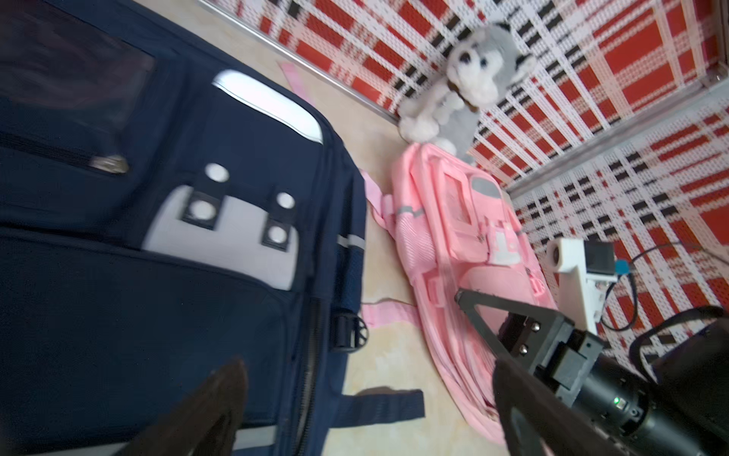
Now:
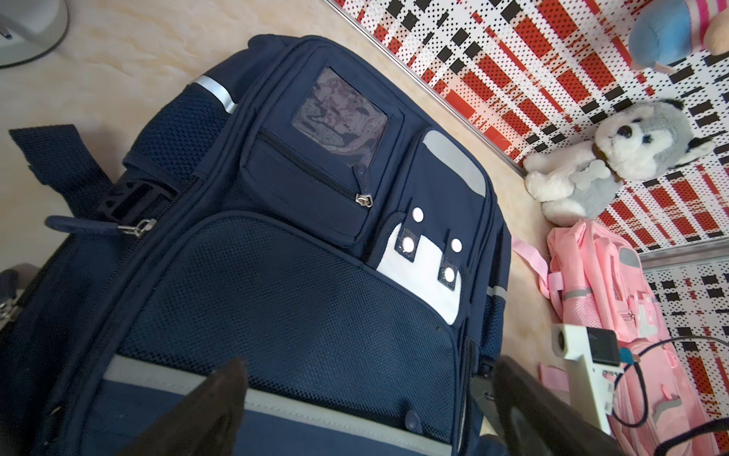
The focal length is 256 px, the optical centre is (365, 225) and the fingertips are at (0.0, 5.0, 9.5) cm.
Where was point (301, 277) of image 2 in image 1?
out of view
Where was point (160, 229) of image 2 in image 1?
out of view
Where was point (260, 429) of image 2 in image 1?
out of view
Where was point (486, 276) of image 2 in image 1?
[335, 227]
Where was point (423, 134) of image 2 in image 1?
[219, 77]
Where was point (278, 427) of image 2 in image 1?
out of view
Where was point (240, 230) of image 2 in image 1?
out of view
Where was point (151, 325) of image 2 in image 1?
out of view
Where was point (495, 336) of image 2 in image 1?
[353, 287]
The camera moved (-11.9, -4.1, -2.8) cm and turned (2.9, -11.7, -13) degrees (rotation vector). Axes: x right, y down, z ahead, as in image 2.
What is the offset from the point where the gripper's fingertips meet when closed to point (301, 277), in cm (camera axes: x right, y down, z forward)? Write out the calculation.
In image 1: out of view, so can't triangulate
Estimated depth ≈ 18.3 cm
Right of the camera ≈ -4.6 cm
Down from the camera ≈ 3.5 cm
Offset = (right, down, depth) - fingertips = (-4.6, 3.5, 18.3) - (0.0, 5.0, 9.5) = (-4.6, -1.5, 8.8) cm
Between the fingers? no
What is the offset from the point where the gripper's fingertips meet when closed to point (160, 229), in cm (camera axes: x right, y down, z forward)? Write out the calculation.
In image 1: out of view, so can't triangulate
Estimated depth ≈ 16.0 cm
Right of the camera = (x - centre x) · depth / focal length = (160 - 365) · 16.0 / 256 = -12.8 cm
Down from the camera = (y - centre y) · depth / focal length = (229 - 225) · 16.0 / 256 = 0.2 cm
Offset = (right, down, depth) - fingertips = (-12.8, 0.2, 16.0) - (0.0, 5.0, 9.5) = (-12.8, -4.8, 6.5) cm
Between the fingers? no
